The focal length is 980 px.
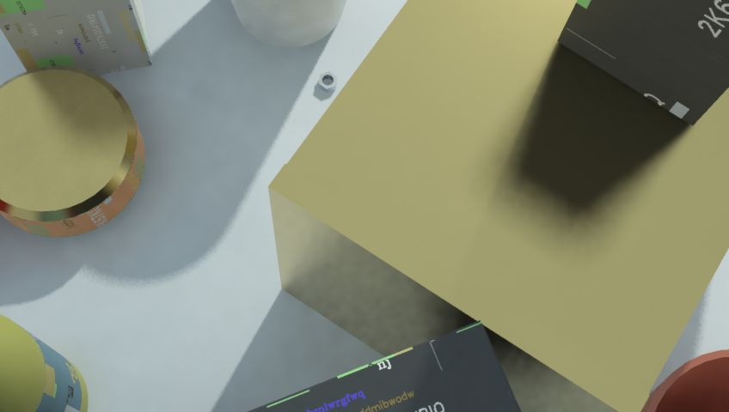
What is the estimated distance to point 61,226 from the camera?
49.2 centimetres

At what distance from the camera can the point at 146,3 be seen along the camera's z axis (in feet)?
1.835

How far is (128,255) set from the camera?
0.512 meters

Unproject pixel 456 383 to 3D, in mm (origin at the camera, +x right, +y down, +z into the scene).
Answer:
(28, 54, 299)

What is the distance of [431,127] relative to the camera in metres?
0.371

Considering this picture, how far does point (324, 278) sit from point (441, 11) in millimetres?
127

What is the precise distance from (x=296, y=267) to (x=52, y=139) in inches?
5.80

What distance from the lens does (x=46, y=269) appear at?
50.8 centimetres

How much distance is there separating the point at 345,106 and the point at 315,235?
51 mm

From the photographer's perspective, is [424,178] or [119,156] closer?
[424,178]

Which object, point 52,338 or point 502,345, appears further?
point 52,338

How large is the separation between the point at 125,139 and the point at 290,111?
9.4 centimetres

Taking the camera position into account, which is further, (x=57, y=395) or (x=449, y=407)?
(x=57, y=395)

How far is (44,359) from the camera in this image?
413mm

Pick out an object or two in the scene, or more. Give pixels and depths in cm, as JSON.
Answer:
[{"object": "can", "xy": [66, 151], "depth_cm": 49.2}, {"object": "nut", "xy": [327, 76], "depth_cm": 54.7}]

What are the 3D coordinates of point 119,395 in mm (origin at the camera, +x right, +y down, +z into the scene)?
(-122, 94, 489)

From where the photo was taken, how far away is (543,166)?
0.368 metres

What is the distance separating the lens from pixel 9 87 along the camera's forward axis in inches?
19.72
